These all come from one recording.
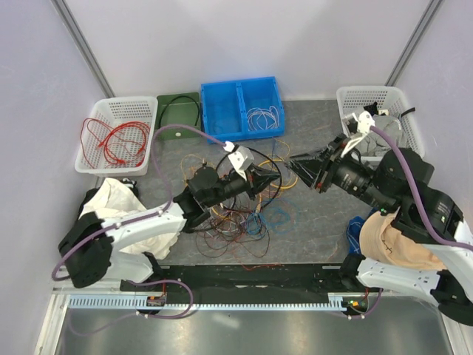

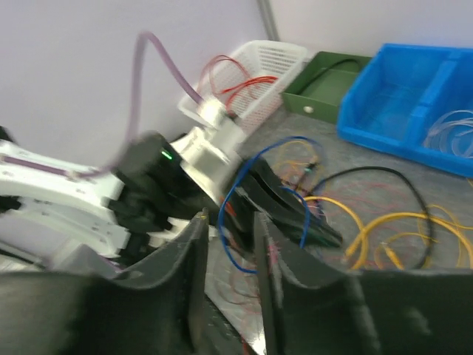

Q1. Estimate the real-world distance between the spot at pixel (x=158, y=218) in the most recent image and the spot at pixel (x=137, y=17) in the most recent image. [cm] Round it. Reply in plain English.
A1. I'd say 59 centimeters.

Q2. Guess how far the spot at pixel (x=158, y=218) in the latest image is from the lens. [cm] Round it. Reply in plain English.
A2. Roughly 36 centimeters.

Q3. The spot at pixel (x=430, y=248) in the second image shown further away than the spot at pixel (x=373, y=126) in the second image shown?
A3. nope

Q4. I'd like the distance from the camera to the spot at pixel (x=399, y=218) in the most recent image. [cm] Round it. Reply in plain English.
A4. 55 centimeters from the camera.

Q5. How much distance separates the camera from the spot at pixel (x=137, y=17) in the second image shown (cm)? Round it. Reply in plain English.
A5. Close to 71 centimeters.

